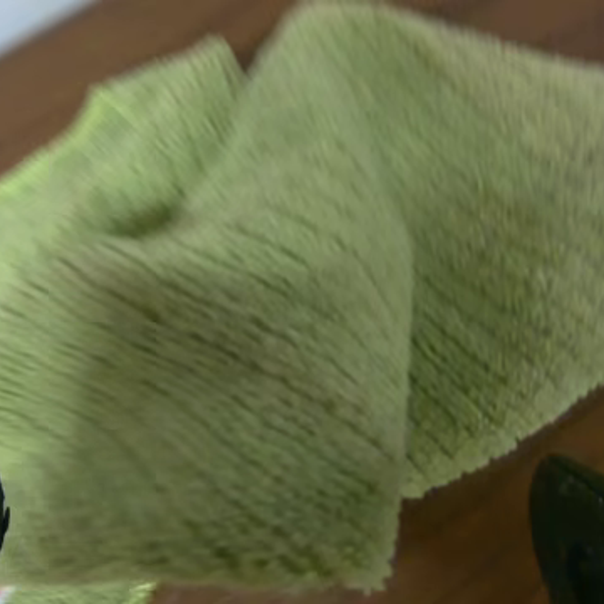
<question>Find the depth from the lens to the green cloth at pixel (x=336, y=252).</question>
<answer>approximately 11.6cm</answer>
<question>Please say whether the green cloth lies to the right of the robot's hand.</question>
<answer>yes</answer>
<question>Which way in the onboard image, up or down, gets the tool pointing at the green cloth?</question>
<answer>up</answer>
